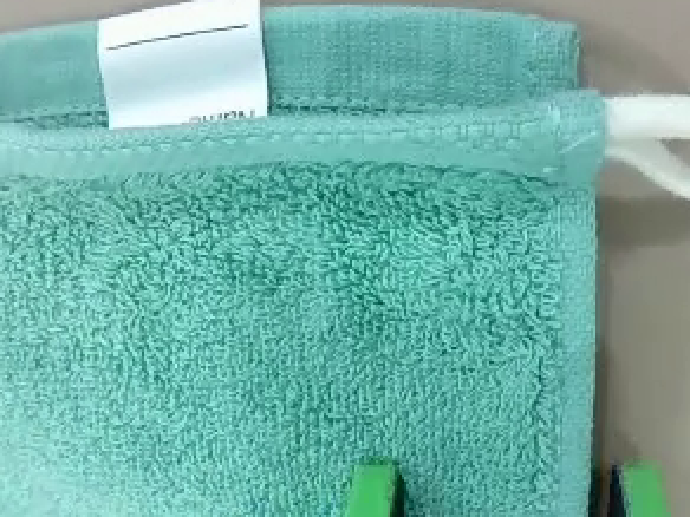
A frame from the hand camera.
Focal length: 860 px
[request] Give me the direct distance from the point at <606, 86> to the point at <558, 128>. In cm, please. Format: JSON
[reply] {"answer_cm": 2}
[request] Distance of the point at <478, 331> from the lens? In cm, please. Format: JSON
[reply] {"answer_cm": 13}
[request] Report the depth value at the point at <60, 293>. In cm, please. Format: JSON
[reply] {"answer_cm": 16}
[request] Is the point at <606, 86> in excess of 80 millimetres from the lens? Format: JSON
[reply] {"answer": true}
